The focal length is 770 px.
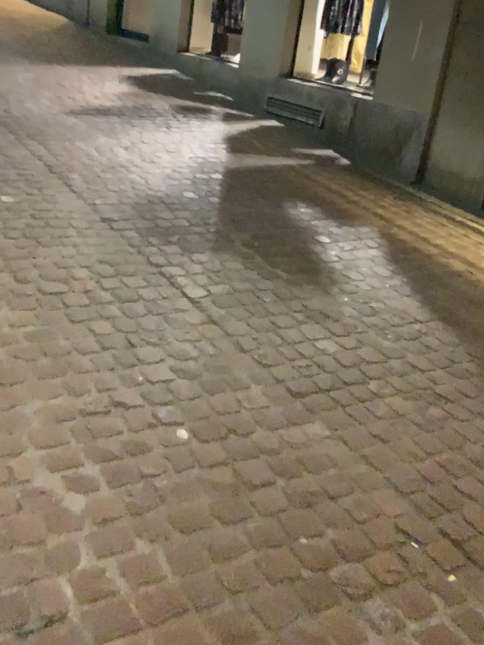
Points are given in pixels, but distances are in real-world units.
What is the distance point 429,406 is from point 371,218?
2.05 m

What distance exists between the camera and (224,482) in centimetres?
213

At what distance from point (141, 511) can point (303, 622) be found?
48cm

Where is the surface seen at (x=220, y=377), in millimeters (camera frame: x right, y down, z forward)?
(-72, 185, 2623)

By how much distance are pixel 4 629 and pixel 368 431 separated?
1.29 m

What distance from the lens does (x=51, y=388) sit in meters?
2.37

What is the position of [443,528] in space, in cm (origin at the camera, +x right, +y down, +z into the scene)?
(55, 56, 213)

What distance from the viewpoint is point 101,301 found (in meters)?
2.94

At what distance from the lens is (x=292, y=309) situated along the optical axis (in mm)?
3233

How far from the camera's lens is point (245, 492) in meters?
2.11

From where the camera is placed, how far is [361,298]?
3472 millimetres

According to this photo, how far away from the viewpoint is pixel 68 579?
5.66 ft

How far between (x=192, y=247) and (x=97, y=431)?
5.15 feet

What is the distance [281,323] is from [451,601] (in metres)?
1.40

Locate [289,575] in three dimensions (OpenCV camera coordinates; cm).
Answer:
(11, 59, 186)

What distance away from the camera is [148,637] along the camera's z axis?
163 centimetres

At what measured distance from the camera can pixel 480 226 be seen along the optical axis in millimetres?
4897
